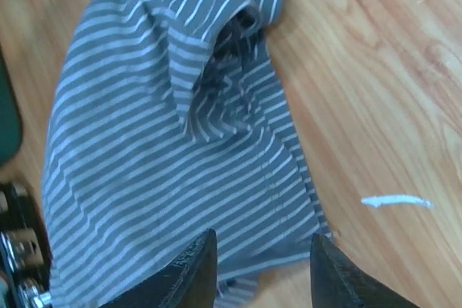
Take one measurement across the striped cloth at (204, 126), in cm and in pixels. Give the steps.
Physical size ~ 12.8 cm
Endpoints: (47, 139), (291, 120)
Size in the image = sqrt((291 - 47)**2 + (139 - 120)**2) = 245 px
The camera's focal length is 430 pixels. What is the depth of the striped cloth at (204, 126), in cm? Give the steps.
Depth = focal length * physical size / size in the image = 430 * 12.8 / 245 = 22.5 cm
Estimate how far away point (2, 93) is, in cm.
35.2
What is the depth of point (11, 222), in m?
0.329
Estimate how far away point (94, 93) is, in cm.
21.6
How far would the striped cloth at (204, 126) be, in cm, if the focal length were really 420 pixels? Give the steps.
Depth = focal length * physical size / size in the image = 420 * 12.8 / 245 = 21.9 cm
